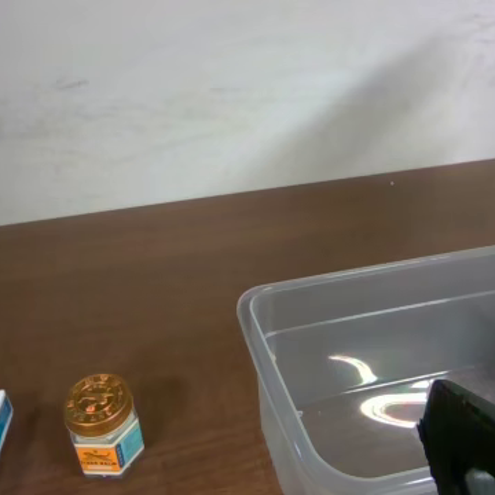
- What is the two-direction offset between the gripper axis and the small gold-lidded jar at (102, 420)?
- Go 6.0 cm left and 12.1 cm down.
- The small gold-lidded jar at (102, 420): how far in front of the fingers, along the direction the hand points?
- Around 10.8 cm to go.
